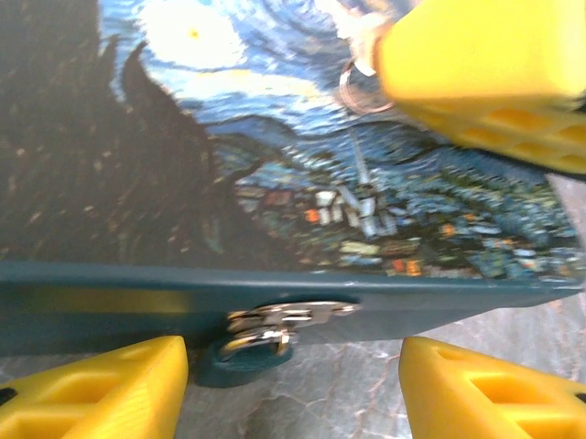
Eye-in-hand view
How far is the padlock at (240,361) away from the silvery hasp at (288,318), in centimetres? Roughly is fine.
Close to 3cm.
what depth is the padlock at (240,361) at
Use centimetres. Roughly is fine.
10cm, roughly.
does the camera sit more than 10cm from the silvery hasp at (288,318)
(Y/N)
N
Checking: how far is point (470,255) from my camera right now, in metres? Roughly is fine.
0.08m or so.
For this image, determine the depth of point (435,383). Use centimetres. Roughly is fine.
I'd estimate 7cm.
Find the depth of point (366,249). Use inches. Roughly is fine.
That's 3in.
